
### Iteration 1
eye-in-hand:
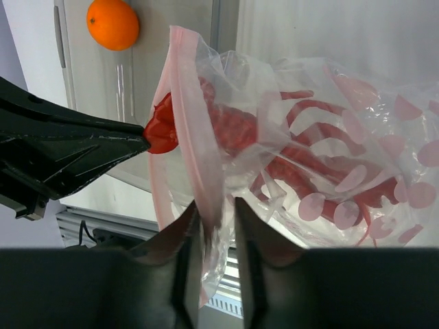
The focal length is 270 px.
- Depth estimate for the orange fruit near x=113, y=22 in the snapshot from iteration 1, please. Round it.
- That's 40 centimeters.

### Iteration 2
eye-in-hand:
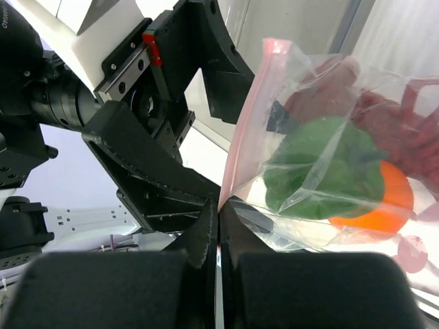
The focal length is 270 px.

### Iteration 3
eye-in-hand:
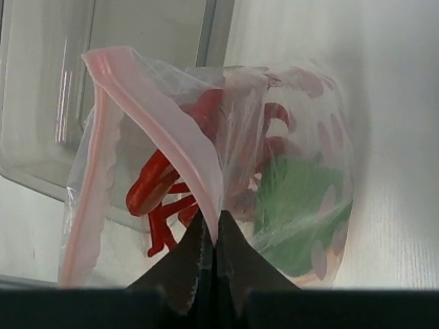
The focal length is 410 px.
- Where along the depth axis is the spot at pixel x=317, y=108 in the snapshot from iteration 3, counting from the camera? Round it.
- It's roughly 41 centimeters from the lens.

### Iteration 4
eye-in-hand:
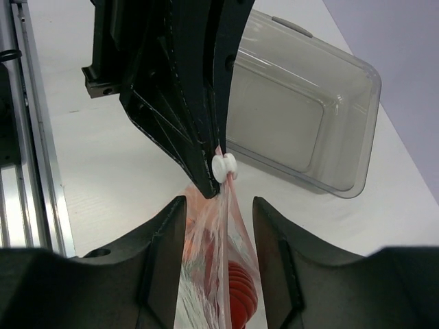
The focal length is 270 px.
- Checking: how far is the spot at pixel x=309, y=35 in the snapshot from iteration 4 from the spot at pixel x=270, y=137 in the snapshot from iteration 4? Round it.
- I get 22 centimeters.
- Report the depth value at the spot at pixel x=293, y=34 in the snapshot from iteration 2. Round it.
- 41 centimeters, roughly.
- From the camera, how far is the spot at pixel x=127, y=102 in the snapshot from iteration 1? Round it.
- The camera is 51 centimeters from the spot at pixel x=127, y=102 in the snapshot from iteration 1.
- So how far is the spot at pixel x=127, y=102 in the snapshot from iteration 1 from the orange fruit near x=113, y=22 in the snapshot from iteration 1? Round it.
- Estimated: 15 centimeters.
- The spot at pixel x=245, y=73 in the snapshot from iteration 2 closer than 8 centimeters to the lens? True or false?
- False.
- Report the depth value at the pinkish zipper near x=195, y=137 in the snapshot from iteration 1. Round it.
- Its depth is about 14 centimeters.
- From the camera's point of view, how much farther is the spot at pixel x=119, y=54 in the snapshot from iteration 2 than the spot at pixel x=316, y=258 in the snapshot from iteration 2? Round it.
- It's 10 centimeters deeper.
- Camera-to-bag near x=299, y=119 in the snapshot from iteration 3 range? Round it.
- The camera is 40 centimeters from the bag near x=299, y=119 in the snapshot from iteration 3.
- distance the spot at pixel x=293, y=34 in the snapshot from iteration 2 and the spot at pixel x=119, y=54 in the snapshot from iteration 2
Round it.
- Best guess: 35 centimeters.
